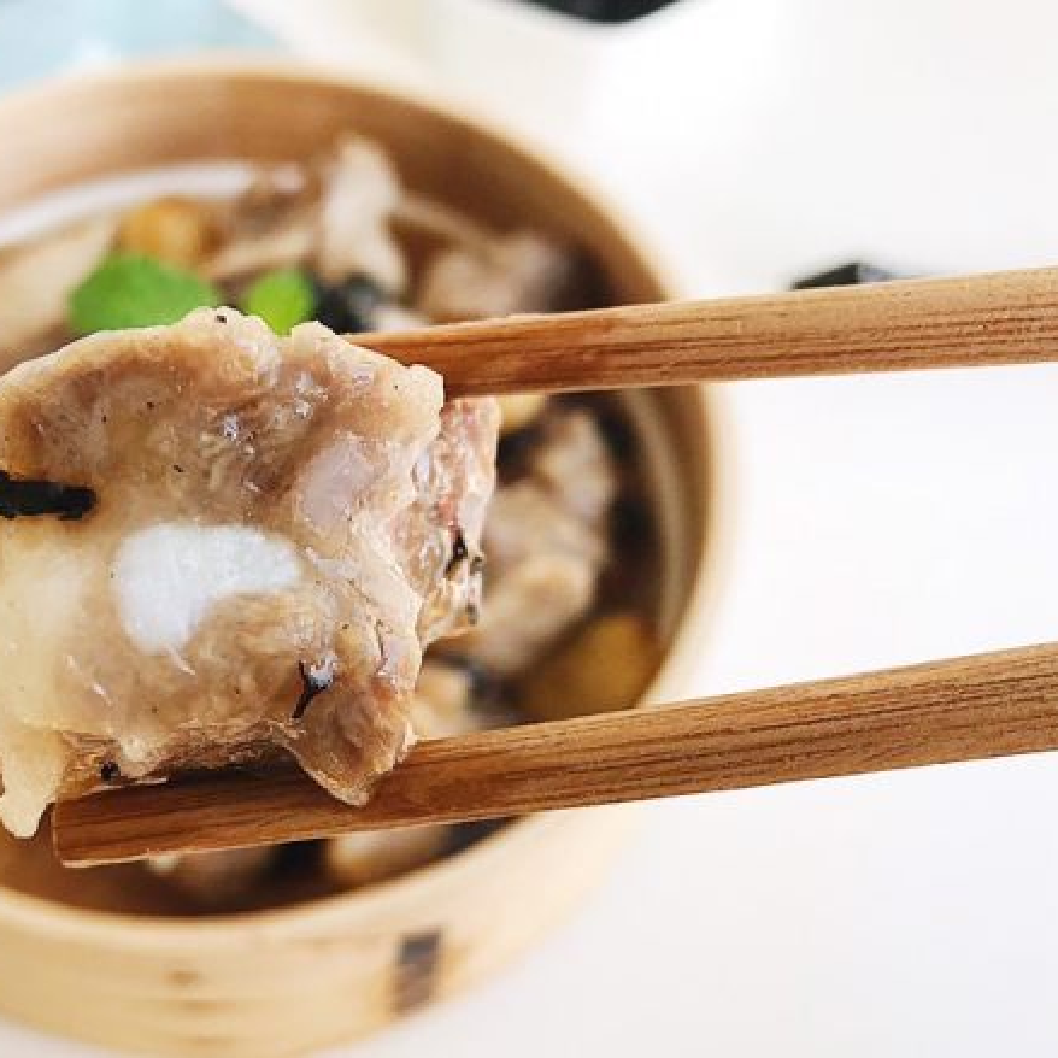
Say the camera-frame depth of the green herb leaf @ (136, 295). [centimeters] The camera is 37.6 cm from the green herb leaf @ (136, 295).
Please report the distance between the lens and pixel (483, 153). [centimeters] 41.9 cm from the camera.
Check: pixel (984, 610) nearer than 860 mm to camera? Yes
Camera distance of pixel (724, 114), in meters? Maybe 0.448 m.
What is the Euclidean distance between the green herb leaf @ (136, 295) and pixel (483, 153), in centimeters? Somewhere around 7.5 cm.
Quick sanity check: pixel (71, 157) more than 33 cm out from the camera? Yes
